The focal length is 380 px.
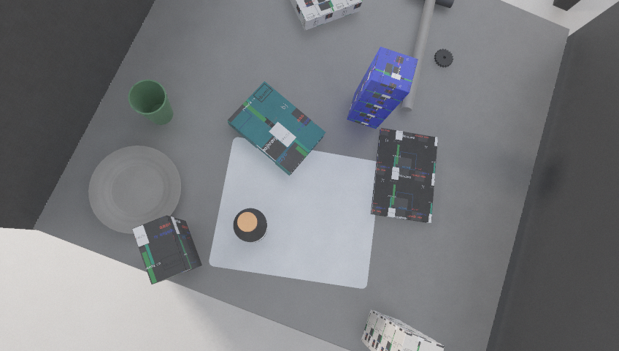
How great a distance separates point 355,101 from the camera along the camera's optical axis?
0.809 metres

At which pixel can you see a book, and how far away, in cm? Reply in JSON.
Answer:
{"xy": [404, 175], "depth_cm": 86.0}

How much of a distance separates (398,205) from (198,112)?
49.0 cm

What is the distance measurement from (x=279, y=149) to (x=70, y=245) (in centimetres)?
109.9

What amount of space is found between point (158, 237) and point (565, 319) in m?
0.730

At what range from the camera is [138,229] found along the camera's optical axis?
0.645m

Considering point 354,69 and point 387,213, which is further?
point 354,69

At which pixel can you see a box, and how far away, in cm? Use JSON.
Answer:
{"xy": [166, 248], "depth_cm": 64.4}

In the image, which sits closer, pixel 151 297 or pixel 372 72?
pixel 372 72

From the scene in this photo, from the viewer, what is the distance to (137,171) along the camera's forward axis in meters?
0.809

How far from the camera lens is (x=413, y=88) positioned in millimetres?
886

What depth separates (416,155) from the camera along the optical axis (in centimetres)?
87.2

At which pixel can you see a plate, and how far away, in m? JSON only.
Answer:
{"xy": [133, 188], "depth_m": 0.802}

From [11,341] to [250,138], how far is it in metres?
1.285

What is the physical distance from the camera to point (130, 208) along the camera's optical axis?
794 millimetres

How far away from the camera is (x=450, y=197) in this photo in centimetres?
87.5

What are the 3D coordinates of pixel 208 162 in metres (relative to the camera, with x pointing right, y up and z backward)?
(-0.220, 0.028, -0.832)

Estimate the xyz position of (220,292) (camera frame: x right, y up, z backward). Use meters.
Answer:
(-0.184, -0.240, -0.787)

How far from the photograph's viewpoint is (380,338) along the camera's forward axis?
69.5 centimetres

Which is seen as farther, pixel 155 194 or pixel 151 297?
pixel 151 297
